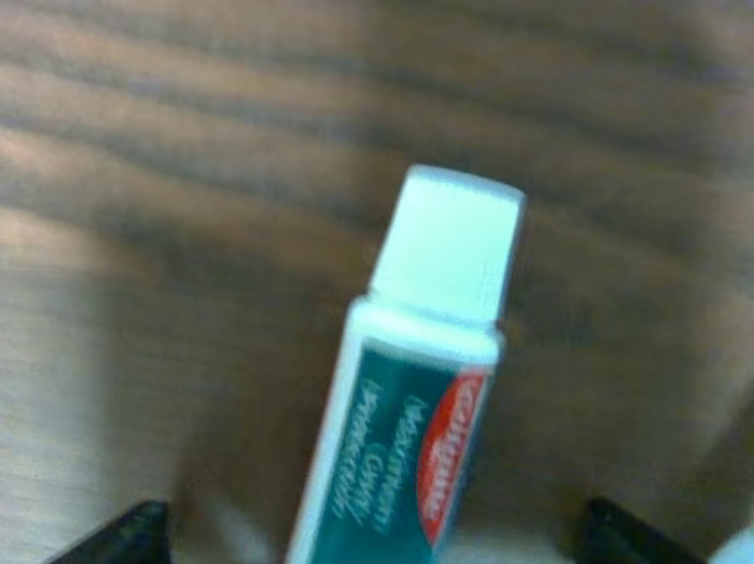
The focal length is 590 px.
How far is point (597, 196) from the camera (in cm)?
9.4
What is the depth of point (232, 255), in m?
0.10
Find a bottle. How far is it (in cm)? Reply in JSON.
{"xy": [422, 344], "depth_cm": 7.8}
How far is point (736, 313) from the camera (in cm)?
9.5
